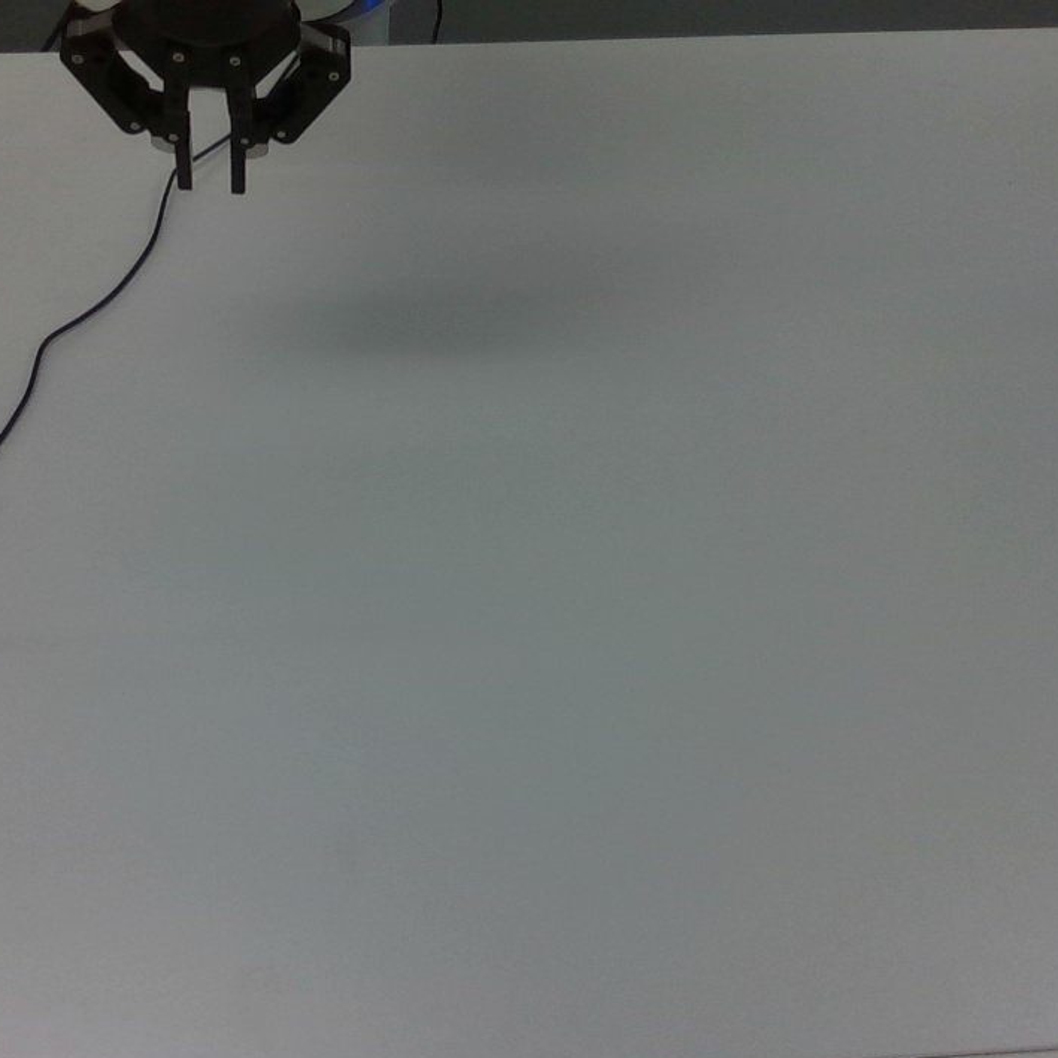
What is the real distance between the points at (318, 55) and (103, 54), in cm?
9.8
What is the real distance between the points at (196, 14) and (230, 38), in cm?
1.9
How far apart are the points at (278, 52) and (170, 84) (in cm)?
5.2
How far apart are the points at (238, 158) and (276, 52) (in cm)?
7.6
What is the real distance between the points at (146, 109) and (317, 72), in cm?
8.7
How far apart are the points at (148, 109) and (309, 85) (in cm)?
8.1
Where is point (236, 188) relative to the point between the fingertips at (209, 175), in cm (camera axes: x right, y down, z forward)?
1.5, 0.9, -0.6
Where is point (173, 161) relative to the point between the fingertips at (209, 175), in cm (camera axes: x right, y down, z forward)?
-1.5, -0.1, -2.1
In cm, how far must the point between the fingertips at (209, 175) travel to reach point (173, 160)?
2.7
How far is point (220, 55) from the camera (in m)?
0.60
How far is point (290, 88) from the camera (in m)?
0.65
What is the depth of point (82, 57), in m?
0.60
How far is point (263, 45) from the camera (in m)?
0.60
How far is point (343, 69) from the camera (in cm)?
61.4
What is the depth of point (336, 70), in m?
0.61
